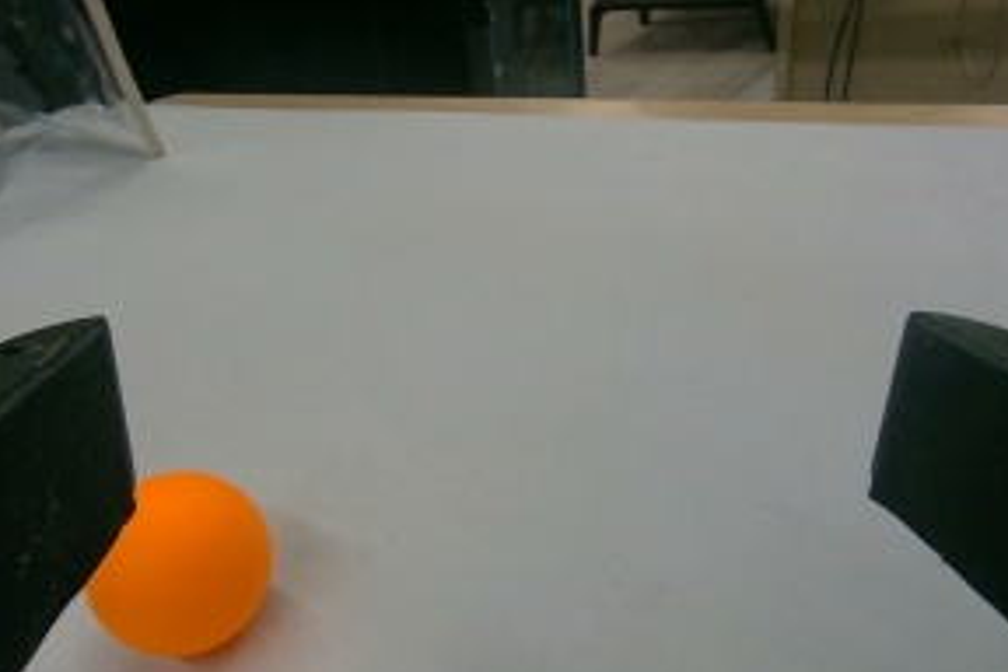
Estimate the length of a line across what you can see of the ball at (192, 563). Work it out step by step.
Actual size: about 3.8 cm
Edges: (147, 653), (232, 484)
Size in the image = sqrt((232 - 147)^2 + (653 - 484)^2) = 189 px
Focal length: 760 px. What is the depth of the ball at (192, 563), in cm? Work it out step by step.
Distance = focal length * actual size / size in the image = 760 * 3.8 / 189 = 15.3 cm
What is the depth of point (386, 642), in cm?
16.7
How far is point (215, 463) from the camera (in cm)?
23.0
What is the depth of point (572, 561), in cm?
17.6
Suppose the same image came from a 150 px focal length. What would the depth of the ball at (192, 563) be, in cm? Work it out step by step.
Distance = focal length * actual size / size in the image = 150 * 3.8 / 189 = 3.0 cm
